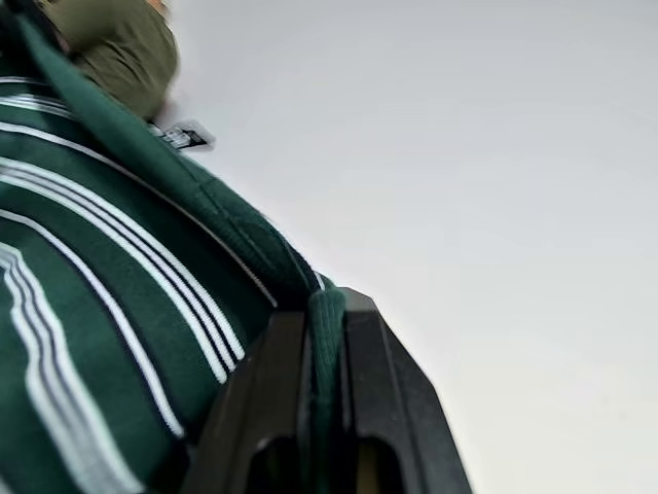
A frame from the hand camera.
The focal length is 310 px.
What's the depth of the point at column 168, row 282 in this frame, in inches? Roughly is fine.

about 4in

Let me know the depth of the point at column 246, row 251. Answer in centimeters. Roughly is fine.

about 9cm

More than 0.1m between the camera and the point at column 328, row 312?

no

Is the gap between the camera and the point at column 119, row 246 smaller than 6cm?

no

